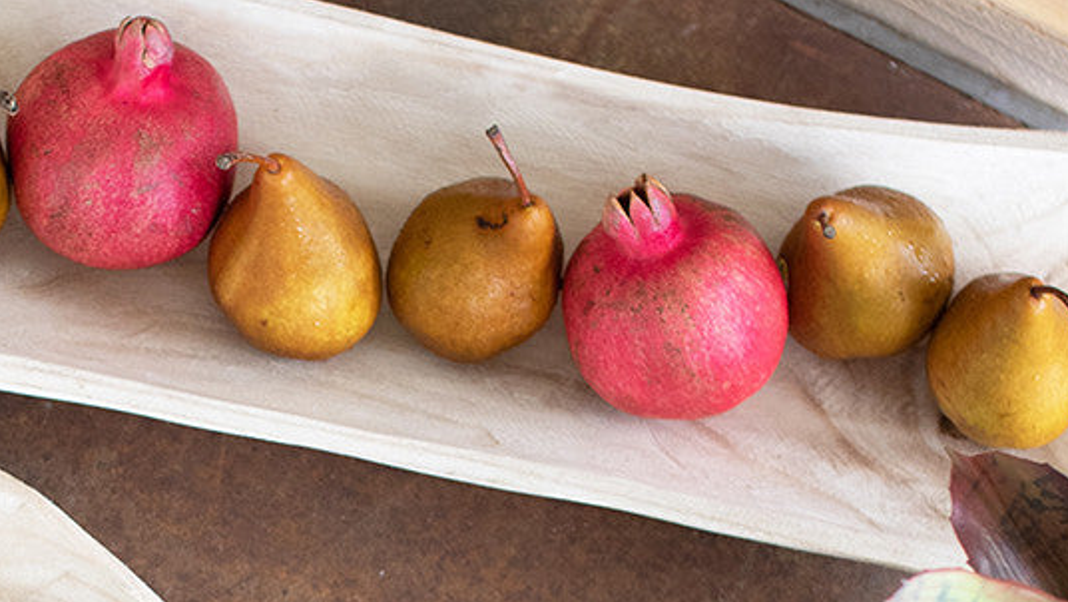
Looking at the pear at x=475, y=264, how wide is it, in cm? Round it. 7
